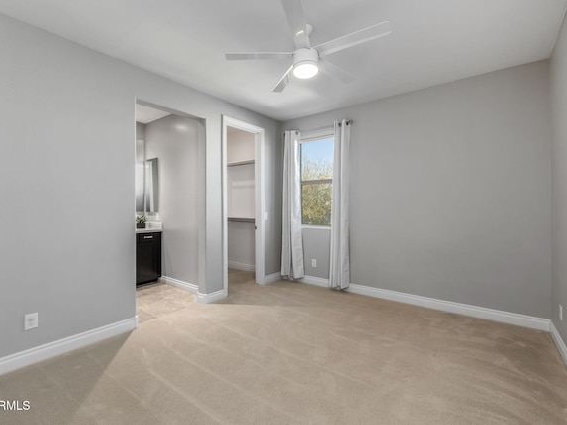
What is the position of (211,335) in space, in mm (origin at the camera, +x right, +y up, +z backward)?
(-665, -1141, -2814)

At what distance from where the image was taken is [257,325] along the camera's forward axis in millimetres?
3061

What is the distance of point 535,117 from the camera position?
304 centimetres

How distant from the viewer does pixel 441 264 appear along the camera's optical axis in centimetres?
359

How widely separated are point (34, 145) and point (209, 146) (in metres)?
1.81

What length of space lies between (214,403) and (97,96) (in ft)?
8.82

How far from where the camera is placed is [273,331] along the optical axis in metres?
2.92

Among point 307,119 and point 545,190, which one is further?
point 307,119

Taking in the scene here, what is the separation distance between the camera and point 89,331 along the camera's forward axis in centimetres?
264

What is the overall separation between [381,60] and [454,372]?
9.00 ft

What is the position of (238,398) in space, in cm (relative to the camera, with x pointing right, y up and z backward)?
(-28, -118, -193)

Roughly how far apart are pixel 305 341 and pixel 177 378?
1106mm

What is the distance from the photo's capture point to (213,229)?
387 centimetres

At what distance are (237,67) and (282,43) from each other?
609 millimetres

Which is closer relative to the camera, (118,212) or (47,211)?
(47,211)

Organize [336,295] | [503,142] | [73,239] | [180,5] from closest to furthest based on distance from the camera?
[180,5] < [73,239] < [503,142] < [336,295]

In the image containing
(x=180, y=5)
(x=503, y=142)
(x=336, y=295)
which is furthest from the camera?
(x=336, y=295)

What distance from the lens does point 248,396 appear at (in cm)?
195

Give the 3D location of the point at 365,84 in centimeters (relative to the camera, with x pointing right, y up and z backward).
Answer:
(93, 147, -353)

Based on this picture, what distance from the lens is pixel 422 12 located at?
7.44ft

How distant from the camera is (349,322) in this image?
3172 millimetres

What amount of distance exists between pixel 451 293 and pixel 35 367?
399cm

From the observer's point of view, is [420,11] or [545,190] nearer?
[420,11]
